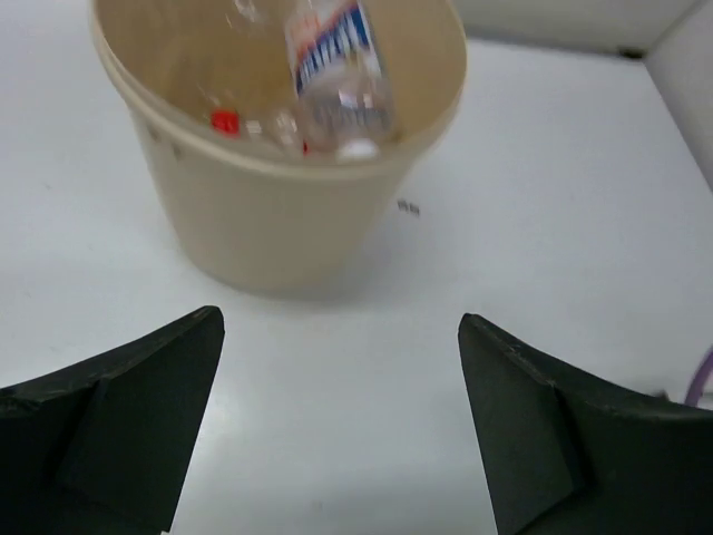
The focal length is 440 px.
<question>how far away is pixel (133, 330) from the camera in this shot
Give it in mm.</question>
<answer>387 mm</answer>
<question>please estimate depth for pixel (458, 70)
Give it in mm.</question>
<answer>270 mm</answer>
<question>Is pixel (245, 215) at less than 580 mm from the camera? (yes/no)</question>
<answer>yes</answer>
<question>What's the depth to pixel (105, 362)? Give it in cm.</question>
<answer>9.4 cm</answer>
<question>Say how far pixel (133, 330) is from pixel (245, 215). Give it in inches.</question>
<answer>7.1 in</answer>
